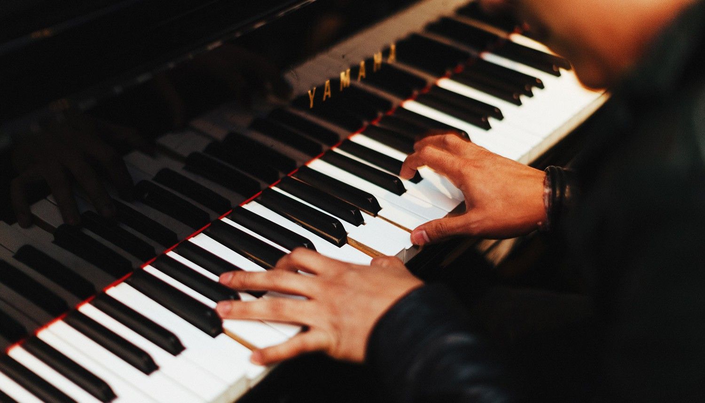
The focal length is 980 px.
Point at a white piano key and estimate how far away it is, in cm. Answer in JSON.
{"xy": [380, 191], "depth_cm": 89.9}
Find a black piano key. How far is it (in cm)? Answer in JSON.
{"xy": [177, 302], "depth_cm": 76.7}
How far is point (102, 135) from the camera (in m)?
0.738
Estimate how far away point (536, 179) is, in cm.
89.1
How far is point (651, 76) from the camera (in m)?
0.608
